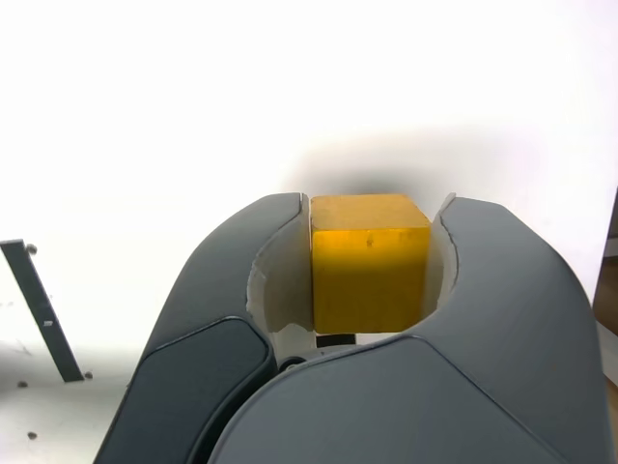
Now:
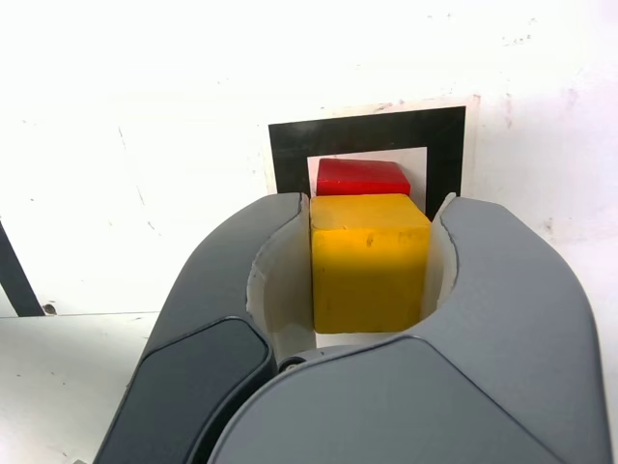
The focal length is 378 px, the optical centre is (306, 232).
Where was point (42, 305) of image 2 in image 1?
[83, 374]
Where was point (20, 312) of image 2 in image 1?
[66, 379]
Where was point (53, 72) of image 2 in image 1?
[103, 235]
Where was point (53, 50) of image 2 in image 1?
[104, 223]
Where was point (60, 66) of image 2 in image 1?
[107, 231]
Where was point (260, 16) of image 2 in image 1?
[229, 204]
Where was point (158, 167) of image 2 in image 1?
[168, 284]
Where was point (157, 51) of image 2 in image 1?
[168, 223]
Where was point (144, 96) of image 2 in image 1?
[160, 246]
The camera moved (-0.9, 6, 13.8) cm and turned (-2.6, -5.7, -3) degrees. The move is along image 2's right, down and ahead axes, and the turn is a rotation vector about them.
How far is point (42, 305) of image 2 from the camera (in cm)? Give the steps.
In image 1: (83, 374)
Lens distortion: small
With the camera's turn undone = (83, 374) rotated by (2.6, 5.7, 3) degrees = (128, 338)
Shift in x = 128 - 42 = 86 px
Pixels from centre = 128 - 306 = -178 px
Depth = (focal length · move right - pixels from centre · move ahead) / shift = (378 · (-0.9) - (-178) · 13.8) / 86 = (-340.2 - (-2456.4)) / 86 = 2116.2 / 86 = 24.6 cm
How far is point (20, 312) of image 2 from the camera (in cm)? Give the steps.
In image 1: (66, 379)
Lens distortion: small
With the camera's turn undone = (66, 379) rotated by (2.6, 5.7, 3) degrees = (113, 341)
Shift in x = 113 - 20 = 93 px
Pixels from centre = 113 - 306 = -193 px
Depth = (focal length · move right - pixels from centre · move ahead) / shift = (378 · (-0.9) - (-193) · 13.8) / 93 = (-340.2 - (-2663.4)) / 93 = 2323.2 / 93 = 25.0 cm
